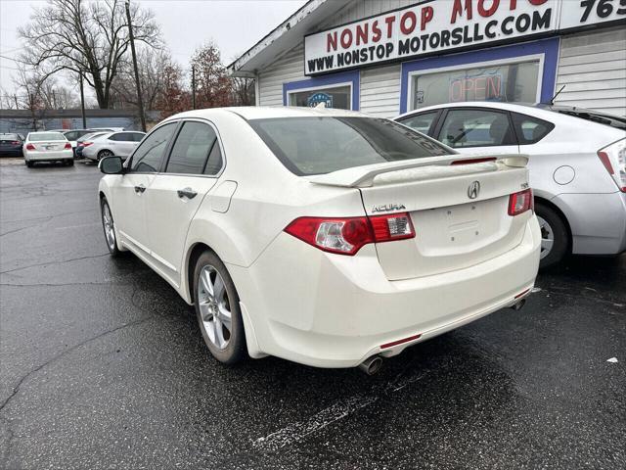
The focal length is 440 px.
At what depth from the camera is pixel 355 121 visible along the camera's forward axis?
3.09 metres

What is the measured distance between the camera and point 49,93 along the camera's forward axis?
58.2 m

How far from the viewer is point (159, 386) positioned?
8.35 feet

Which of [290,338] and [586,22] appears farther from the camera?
[586,22]

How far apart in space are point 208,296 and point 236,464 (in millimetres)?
1083

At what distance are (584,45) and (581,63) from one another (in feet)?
0.83

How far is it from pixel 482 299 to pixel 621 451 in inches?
34.5

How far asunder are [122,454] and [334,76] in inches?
390

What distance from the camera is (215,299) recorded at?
2.67 m

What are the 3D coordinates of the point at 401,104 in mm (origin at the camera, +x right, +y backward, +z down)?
(1871, -9305, -2760)

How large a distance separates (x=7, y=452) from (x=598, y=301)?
4112 millimetres

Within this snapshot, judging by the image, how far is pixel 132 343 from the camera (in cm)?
307

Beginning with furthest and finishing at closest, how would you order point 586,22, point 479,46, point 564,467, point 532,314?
point 479,46
point 586,22
point 532,314
point 564,467

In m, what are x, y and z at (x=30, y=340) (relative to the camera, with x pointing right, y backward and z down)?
(-2.02, -3.15, 0.75)

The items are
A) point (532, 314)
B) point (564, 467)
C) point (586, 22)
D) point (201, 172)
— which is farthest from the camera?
point (586, 22)

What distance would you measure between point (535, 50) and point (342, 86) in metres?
4.42

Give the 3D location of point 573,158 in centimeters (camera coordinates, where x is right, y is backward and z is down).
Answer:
(222, -376, -65)

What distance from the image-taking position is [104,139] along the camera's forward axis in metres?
19.8

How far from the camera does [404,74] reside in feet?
29.8

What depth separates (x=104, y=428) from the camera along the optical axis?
2.19 meters

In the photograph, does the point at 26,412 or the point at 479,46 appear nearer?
the point at 26,412

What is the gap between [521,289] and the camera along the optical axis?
8.31ft
